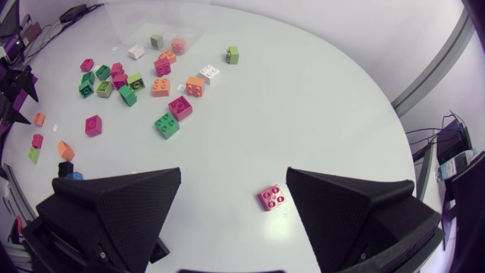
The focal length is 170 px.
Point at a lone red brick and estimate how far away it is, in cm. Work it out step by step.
Location: (270, 198)
Opposite edges: (260, 204), (281, 192)
Size in pixels = √((281 - 260)² + (204 - 192)²) = 24 px
Real size ≈ 3.5 cm
Depth = focal length · real size / size in pixels = 170 · 3.5 / 24 = 24.8 cm
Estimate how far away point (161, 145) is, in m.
0.272
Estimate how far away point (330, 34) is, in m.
0.546
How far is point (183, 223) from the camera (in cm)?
21.9
